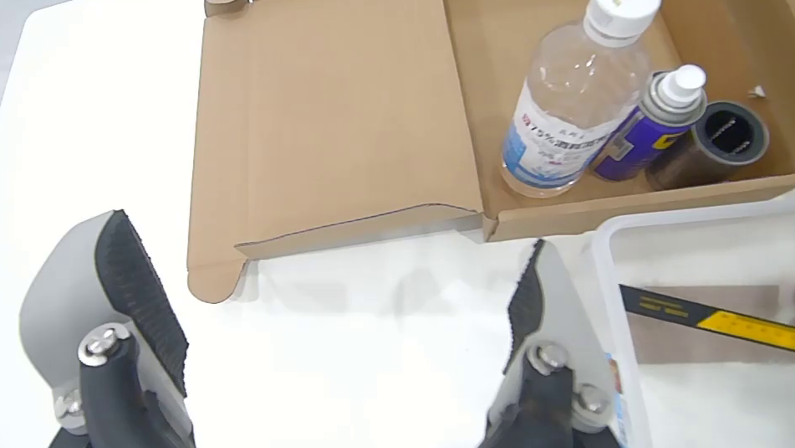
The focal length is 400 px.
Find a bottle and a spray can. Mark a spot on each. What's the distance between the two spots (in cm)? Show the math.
Bottle: at (590, 69), depth ≈ 21.2 cm
Spray can: at (672, 103), depth ≈ 24.5 cm
Offset across the image ≈ 7.5 cm
Depth offset = 24.5 − 21.2 = 3.3 cm
Distance = √(offset across the image² + depth offset²) = √(7.5² + 3.3²) = 8.2 cm
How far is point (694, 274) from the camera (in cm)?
30.4
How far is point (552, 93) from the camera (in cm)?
23.1
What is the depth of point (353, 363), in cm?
33.8
